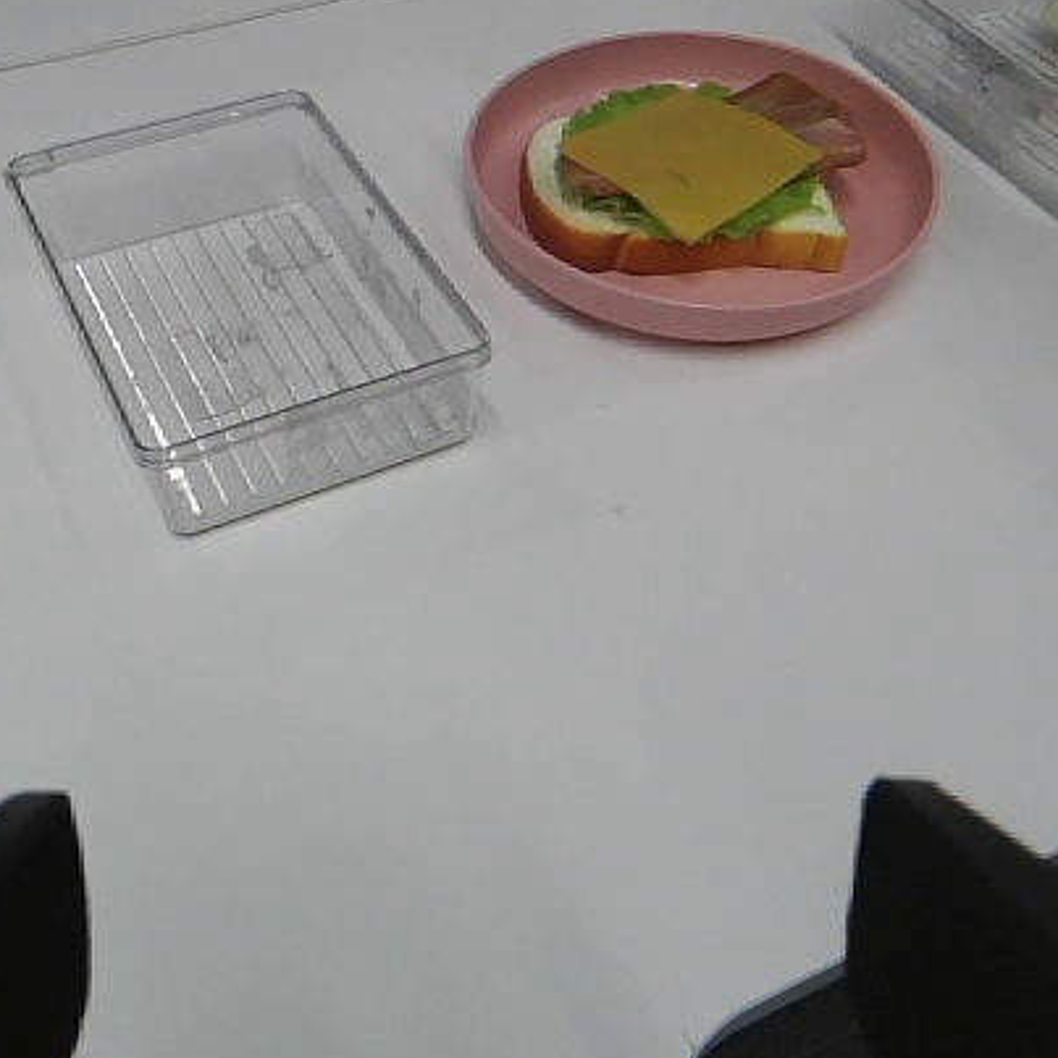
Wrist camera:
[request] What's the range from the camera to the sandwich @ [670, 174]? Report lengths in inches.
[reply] 22.0
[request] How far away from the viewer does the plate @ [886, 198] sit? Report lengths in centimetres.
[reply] 58.6
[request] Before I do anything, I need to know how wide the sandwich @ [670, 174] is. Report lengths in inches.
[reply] 5.3
